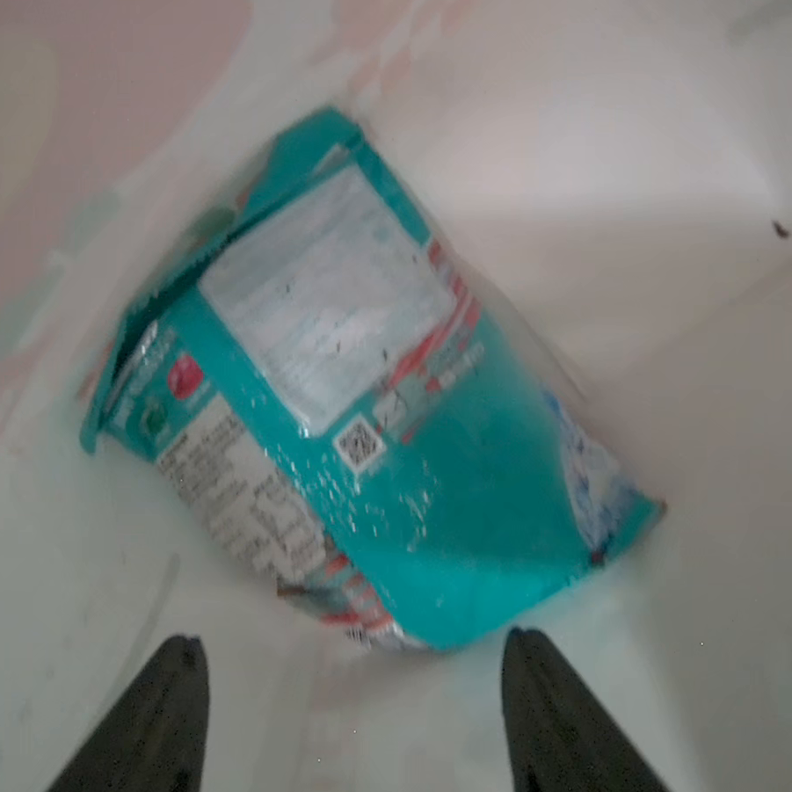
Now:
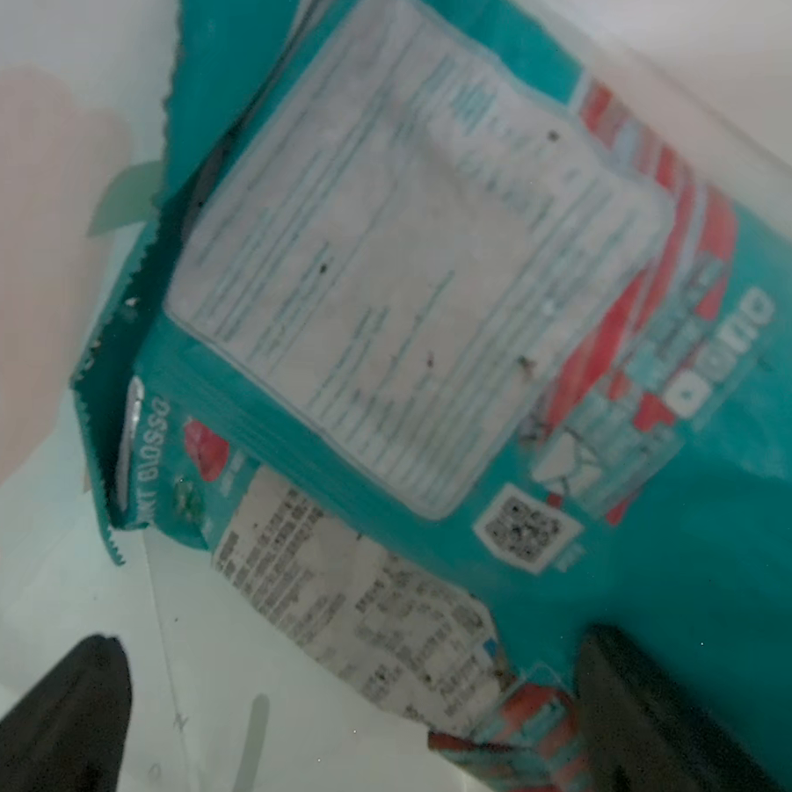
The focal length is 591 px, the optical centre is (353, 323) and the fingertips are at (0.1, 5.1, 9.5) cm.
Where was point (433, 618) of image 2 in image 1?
[295, 511]
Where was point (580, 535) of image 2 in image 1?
[384, 453]
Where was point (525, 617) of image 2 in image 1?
[346, 501]
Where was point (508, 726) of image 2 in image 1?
[326, 576]
